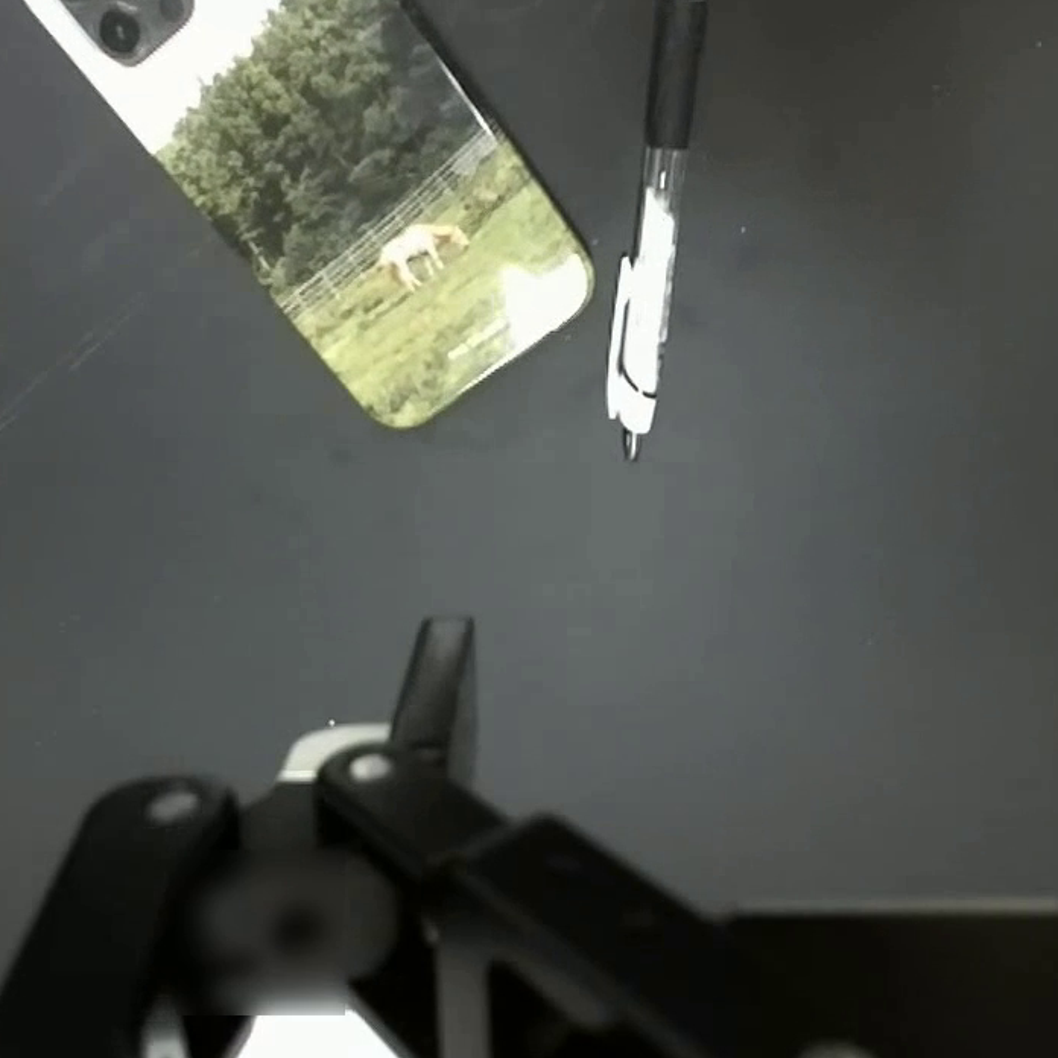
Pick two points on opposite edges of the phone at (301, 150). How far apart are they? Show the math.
Actual span: about 7.2 cm
Edge pixels: (213, 223), (434, 41)
Apparent span = sqrt((434 - 213)^2 + (223 - 41)^2) = 286 px
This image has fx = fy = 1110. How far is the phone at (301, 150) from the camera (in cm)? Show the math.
Distance = focal length * actual span / apparent span = 1110 * 7.2 / 286 = 27.9 cm
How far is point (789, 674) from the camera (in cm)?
36.1
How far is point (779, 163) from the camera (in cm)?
29.2
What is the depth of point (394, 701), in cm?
36.1
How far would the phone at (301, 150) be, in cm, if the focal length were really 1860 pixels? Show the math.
Distance = focal length * actual span / apparent span = 1860 * 7.2 / 286 = 46.8 cm
